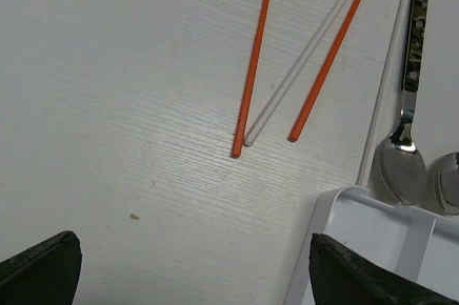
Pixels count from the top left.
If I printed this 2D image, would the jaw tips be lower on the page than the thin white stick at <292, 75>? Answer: Yes
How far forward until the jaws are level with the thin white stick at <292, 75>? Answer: 20.7 cm
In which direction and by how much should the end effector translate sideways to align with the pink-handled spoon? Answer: Right: 20.1 cm
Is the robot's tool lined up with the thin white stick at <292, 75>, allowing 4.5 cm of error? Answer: No
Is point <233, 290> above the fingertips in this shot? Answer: No
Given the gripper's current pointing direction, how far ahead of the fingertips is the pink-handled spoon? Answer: 13.6 cm
